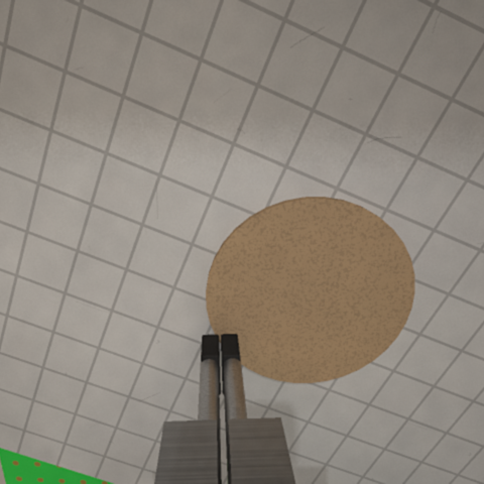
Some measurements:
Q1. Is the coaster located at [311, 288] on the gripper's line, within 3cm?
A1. No.

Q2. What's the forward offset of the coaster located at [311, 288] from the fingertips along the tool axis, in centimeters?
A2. 0.6

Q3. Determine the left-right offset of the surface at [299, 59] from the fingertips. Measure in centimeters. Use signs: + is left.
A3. -3.2

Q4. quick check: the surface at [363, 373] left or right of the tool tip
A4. right

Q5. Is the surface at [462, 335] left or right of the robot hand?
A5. right

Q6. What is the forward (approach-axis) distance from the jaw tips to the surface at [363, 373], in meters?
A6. 0.008

